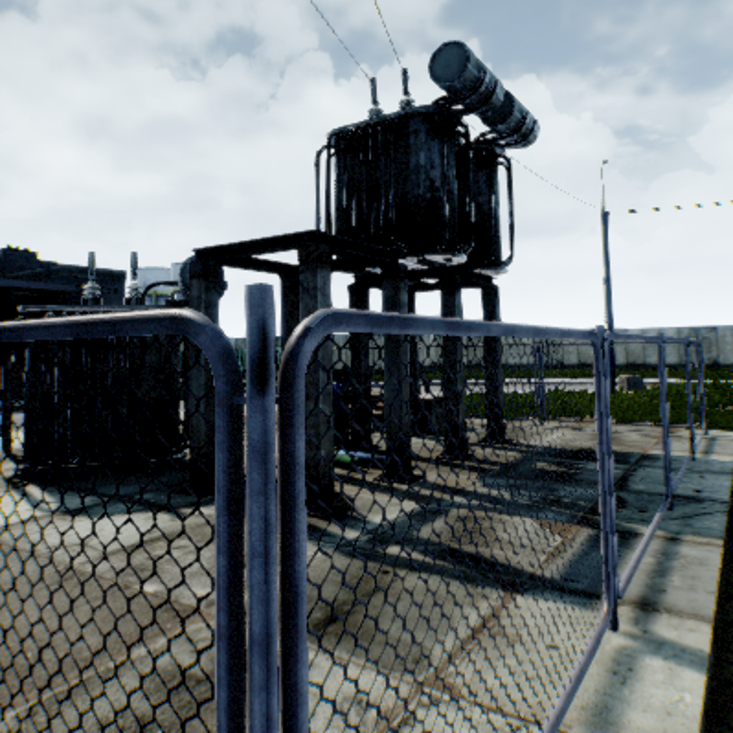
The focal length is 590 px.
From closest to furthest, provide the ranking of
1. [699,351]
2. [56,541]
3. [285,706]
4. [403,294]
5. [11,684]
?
[285,706], [11,684], [56,541], [403,294], [699,351]

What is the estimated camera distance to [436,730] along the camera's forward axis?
3.42 m

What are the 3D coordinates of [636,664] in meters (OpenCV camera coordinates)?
(1.74, 1.90, 4.10)

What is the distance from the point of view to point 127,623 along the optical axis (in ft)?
15.4

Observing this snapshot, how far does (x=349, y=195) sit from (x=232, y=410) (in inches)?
429

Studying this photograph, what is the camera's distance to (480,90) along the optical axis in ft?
34.1

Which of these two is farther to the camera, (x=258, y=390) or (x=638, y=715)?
(x=638, y=715)

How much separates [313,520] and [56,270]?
3081cm

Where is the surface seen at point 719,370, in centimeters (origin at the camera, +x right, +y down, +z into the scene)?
(2431, -2, 4180)

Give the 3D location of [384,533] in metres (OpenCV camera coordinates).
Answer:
(0.19, 1.84, 6.87)

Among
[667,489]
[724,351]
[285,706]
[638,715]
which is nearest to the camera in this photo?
[285,706]

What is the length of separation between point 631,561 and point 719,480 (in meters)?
4.95

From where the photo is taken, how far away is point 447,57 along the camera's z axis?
10.1 m

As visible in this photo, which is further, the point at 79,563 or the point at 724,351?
the point at 724,351

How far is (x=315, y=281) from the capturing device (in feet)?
24.8

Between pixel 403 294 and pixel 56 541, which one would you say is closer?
pixel 56 541

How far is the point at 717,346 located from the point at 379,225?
41582 mm

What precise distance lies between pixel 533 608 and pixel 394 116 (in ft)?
28.6

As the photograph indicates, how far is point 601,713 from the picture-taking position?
3572mm

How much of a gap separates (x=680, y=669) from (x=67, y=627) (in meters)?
4.34

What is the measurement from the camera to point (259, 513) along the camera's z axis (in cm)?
132

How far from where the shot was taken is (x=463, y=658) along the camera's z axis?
4.17 metres

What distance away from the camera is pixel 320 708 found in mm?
3616
